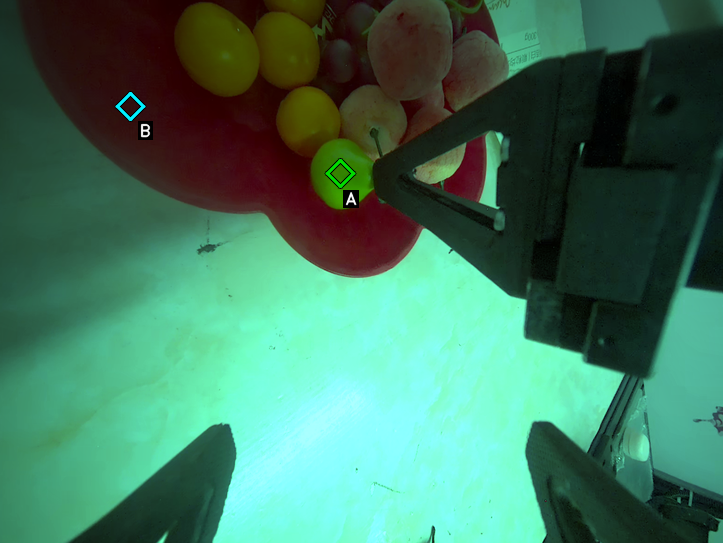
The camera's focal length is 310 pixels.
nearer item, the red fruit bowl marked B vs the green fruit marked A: the red fruit bowl
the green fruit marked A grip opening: 2.8 cm
